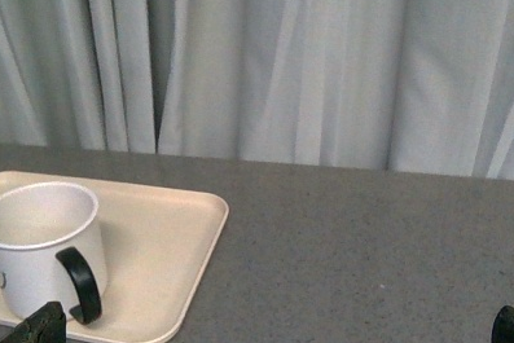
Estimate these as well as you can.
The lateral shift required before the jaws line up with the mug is 190 mm left.
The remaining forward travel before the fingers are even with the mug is 319 mm.
